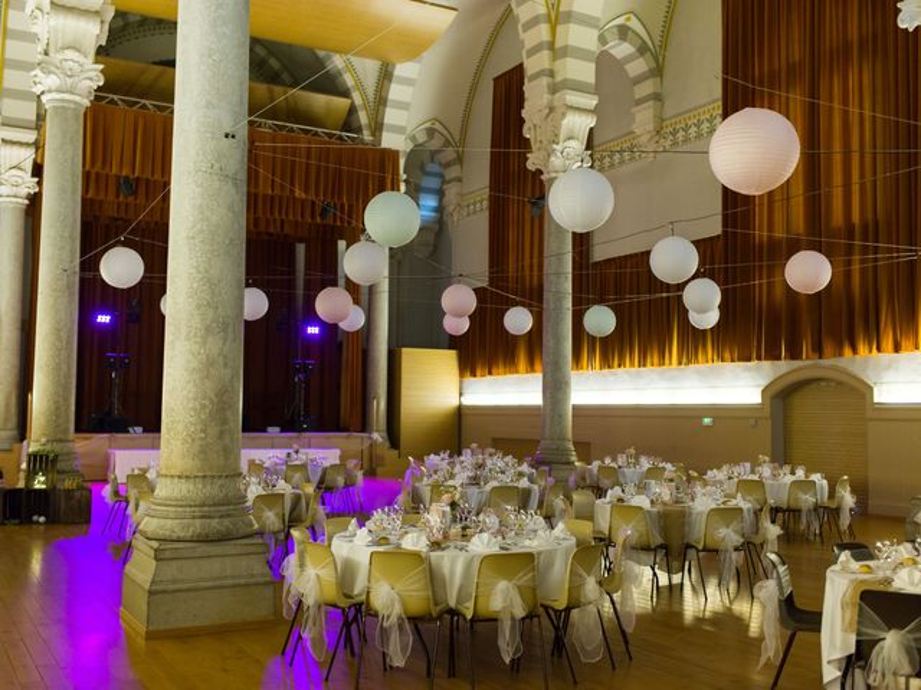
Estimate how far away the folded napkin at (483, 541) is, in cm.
563.7
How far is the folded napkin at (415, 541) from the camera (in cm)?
564.5
